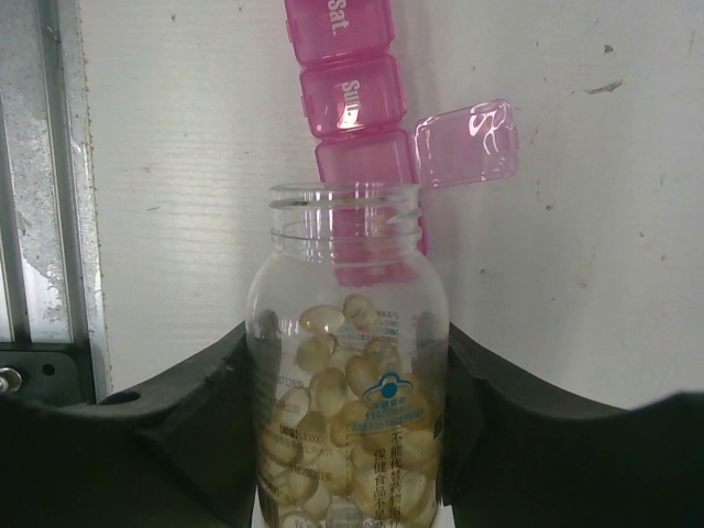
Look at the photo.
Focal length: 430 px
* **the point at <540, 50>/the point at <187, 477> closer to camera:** the point at <187, 477>
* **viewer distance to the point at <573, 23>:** 18 centimetres
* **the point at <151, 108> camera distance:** 19 centimetres
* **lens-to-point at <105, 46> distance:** 18 centimetres
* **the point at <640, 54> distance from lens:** 19 centimetres
